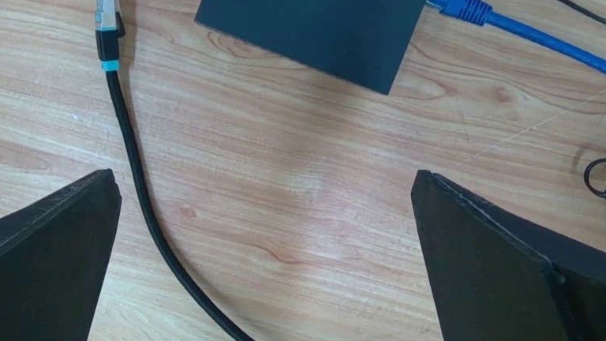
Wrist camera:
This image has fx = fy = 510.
What distance separates the surface at (408, 176) from the surface at (311, 294) in cm?
Answer:
8.6 cm
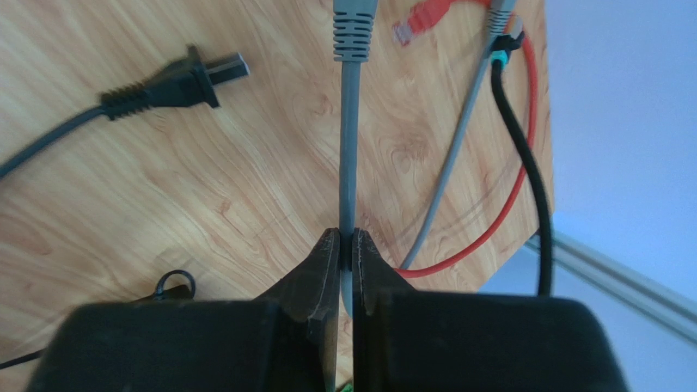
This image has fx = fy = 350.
What distance separates the surface at (407, 117) from the surface at (103, 137) in cm?
Answer:
17.2 cm
